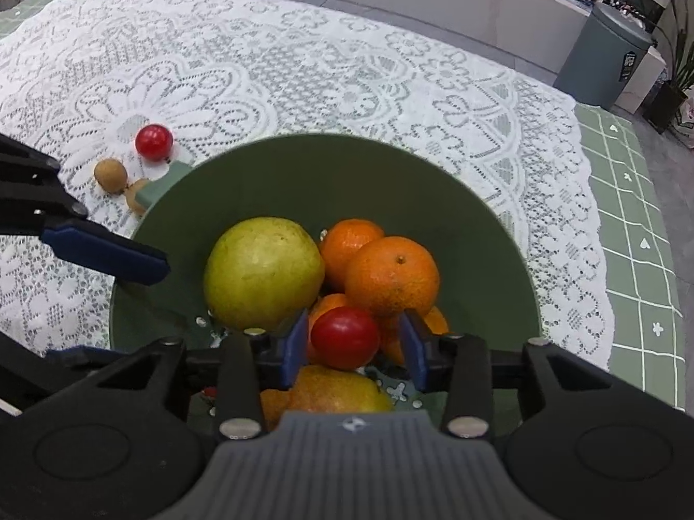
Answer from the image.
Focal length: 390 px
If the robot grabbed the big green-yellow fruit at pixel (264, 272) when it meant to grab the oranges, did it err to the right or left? left
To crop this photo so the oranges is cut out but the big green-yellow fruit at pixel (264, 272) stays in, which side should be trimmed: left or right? right
